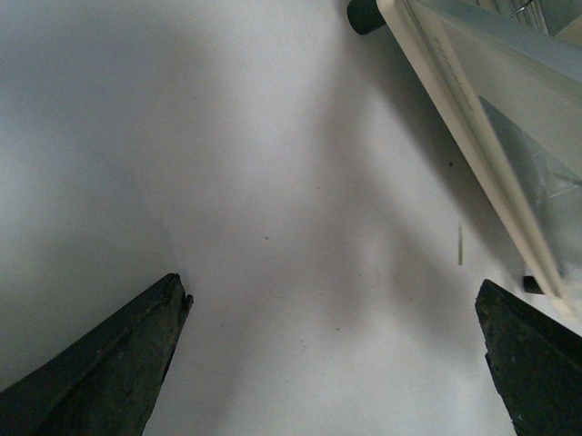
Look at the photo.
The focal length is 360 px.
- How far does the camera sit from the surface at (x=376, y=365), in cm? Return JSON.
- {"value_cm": 16.1}
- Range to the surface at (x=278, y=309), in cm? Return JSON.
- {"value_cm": 12.2}
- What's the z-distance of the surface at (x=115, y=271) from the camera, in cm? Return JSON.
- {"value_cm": 8.6}
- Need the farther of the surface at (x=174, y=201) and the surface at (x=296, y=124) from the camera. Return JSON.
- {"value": "surface at (x=296, y=124)"}
